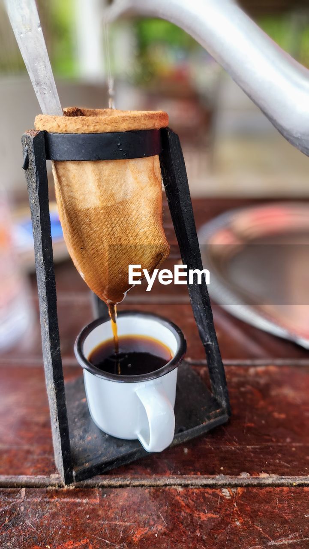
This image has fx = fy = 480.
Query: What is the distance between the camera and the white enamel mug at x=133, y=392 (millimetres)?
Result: 299 mm
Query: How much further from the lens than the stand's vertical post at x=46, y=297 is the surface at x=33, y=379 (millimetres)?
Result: 105 mm
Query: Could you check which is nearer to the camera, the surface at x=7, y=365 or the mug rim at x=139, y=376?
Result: the mug rim at x=139, y=376
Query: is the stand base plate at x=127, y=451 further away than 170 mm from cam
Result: yes
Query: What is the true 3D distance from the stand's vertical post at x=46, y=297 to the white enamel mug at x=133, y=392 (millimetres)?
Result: 79 mm
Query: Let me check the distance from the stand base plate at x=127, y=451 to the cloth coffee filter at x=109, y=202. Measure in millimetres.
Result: 164 mm
